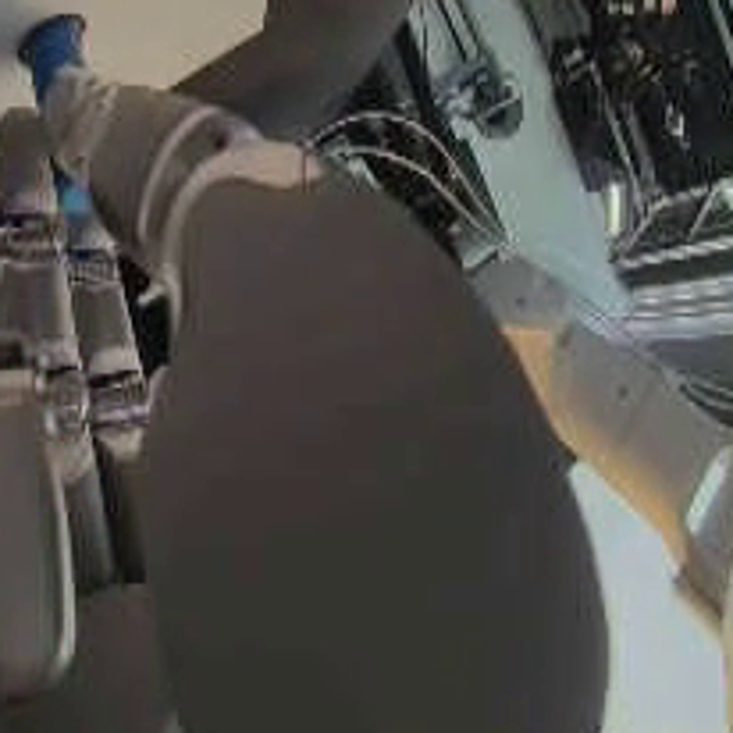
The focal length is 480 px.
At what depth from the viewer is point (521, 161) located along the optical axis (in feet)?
8.313

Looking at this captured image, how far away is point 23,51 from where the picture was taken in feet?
0.318

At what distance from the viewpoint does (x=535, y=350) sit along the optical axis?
46.6 centimetres

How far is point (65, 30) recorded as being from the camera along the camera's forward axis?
99 millimetres

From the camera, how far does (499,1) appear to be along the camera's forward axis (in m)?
2.348

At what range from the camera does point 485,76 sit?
1.324 meters

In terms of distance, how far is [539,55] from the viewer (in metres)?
2.462

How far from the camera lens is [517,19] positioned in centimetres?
239.7

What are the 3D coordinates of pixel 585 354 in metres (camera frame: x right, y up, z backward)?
(0.207, 0.005, -0.446)

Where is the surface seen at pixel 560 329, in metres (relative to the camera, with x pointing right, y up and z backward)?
(0.196, 0.026, -0.479)

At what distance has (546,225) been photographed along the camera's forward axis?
265.6 centimetres

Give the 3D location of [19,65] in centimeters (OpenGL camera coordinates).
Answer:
(-10.0, 7.3, -10.4)

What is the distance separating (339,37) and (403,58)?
1.021 ft
